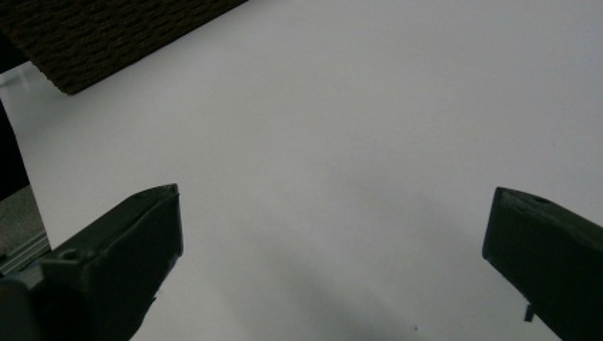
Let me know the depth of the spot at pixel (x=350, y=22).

Roughly 0.328 m.

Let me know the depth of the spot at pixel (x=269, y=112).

Roughly 0.259 m.

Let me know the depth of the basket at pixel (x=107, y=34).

Roughly 0.345 m.

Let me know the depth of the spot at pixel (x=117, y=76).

Roughly 0.365 m.

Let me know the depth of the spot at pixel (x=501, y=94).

Roughly 0.213 m.

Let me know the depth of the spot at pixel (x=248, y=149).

Roughly 0.235 m.

